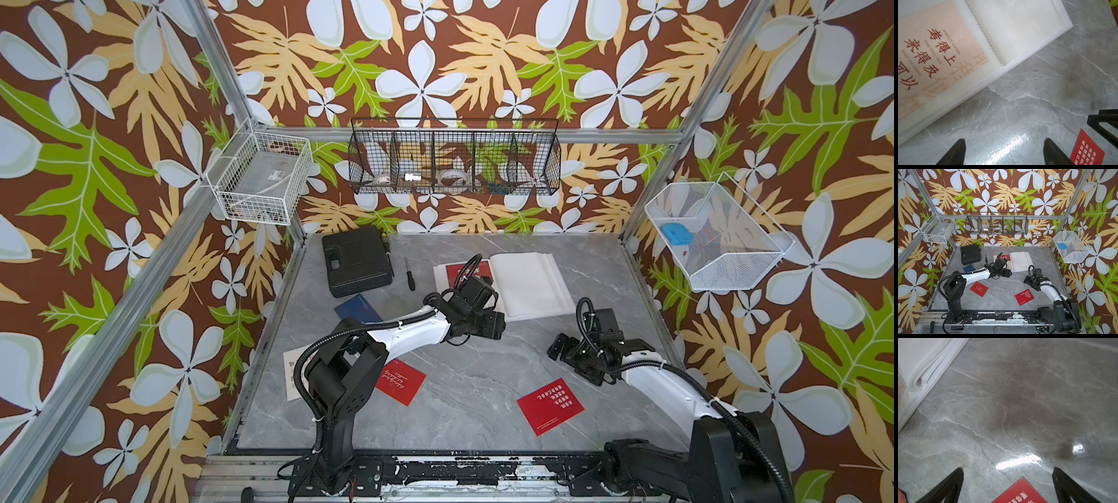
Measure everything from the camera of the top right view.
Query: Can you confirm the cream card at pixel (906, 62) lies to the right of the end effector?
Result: nope
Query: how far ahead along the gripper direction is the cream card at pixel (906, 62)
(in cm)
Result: Approximately 6.5 centimetres.
